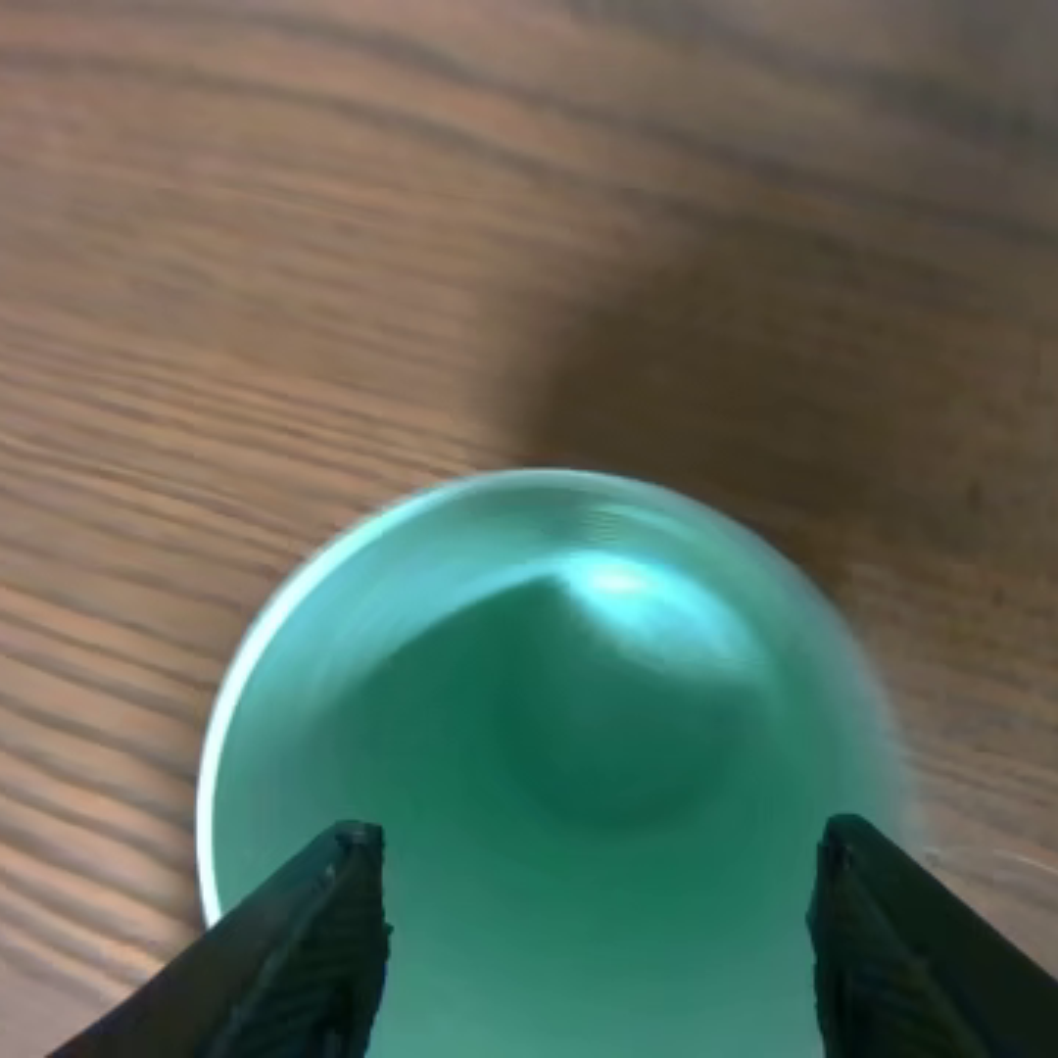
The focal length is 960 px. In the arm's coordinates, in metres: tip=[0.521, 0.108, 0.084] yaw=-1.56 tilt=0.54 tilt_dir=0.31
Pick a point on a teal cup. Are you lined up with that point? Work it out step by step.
Teal cup: at (548, 680)
Where the gripper would land: (646, 741)
Gap right in the picture ≈ -0.017 m
Gap up in the picture ≈ 0.010 m
Picture right, in the arm's axes = (cos(yaw), sin(yaw)) = (cos(-1.56), sin(-1.56)) = (0.011, -1.000)
Picture up, in the arm's axes = (-sin(yaw), cos(yaw)) = (1.000, 0.011)
Move = gap right × picture right + gap up × picture up = -0.017 × (0.011, -1.000) + 0.010 × (1.000, 0.011) = (0.010, 0.017) m
New position = tip + move = (0.521, 0.108) + (0.010, 0.017) = (0.531, 0.125) m
Distance to move = √(0.010² + 0.017²) = 0.01972 m
Lined up (within 0.02 m)? 0.01972 < 0.02, so yes
